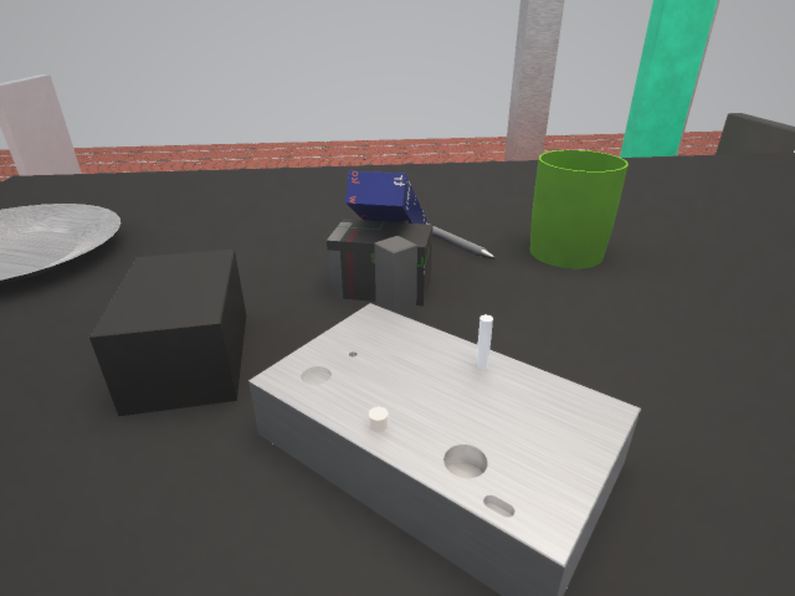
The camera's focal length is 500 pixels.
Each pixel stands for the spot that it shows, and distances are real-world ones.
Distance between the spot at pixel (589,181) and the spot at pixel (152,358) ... 34.9 centimeters
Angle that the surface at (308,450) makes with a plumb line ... 0°
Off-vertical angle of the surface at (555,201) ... 1°
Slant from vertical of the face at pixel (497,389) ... 90°
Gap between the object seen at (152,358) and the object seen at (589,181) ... 26.5 centimeters
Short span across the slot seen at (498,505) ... 0.6 centimeters
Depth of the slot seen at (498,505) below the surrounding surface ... 0.5 centimeters
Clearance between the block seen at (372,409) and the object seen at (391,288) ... 2.3 centimeters
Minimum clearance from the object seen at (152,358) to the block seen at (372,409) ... 3.2 centimeters
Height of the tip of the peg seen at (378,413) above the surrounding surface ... 0.7 centimeters
